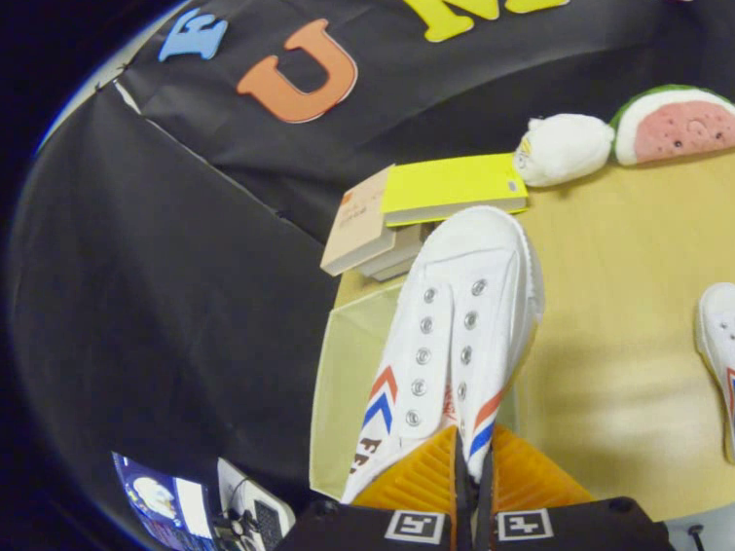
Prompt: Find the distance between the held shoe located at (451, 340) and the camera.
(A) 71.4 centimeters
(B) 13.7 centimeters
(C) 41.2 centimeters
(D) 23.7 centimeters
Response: B

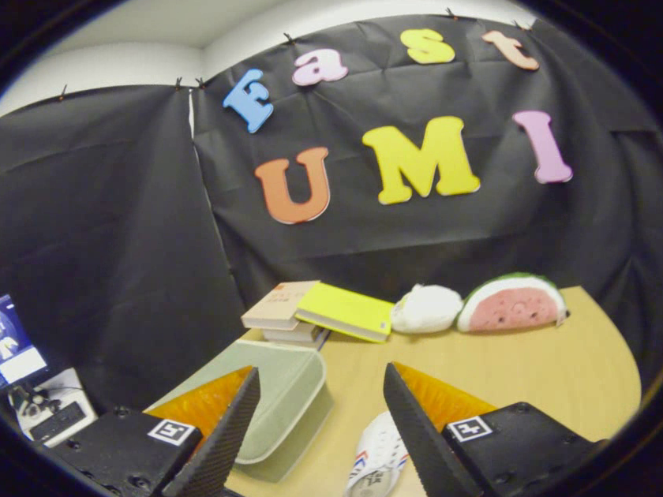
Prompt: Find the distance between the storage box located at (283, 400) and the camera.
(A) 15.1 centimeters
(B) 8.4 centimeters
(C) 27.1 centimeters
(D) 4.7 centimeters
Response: C

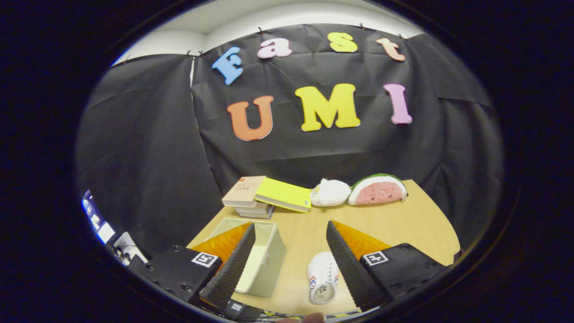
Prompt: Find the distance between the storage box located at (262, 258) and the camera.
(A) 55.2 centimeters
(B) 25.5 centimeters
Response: B

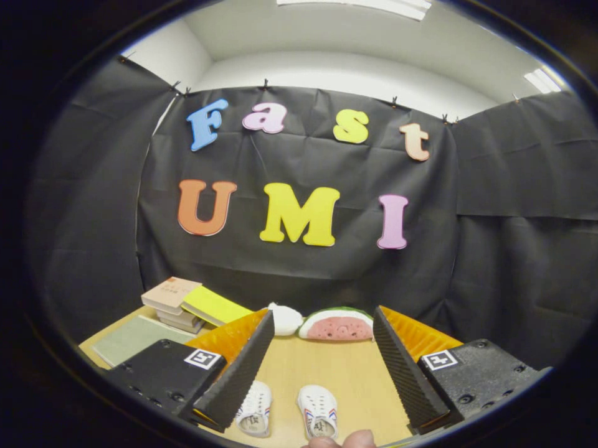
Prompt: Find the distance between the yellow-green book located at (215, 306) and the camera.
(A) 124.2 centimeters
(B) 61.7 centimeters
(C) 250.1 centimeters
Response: B

